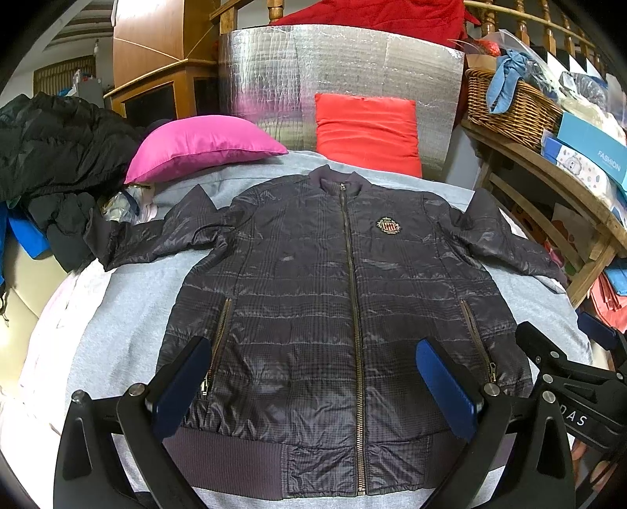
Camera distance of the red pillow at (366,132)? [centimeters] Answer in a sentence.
The camera is separated from the red pillow at (366,132) by 80.5 centimeters.

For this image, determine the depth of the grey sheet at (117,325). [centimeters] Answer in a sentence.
The grey sheet at (117,325) is at a depth of 28.1 centimeters.

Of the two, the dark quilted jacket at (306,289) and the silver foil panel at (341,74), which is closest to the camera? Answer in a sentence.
Measured from the camera, the closer of the dark quilted jacket at (306,289) and the silver foil panel at (341,74) is the dark quilted jacket.

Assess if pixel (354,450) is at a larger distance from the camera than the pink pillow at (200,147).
No

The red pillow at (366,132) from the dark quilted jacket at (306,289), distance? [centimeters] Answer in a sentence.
A straight line from the red pillow at (366,132) to the dark quilted jacket at (306,289) would be 76.9 centimeters long.

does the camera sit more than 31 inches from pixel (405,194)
No

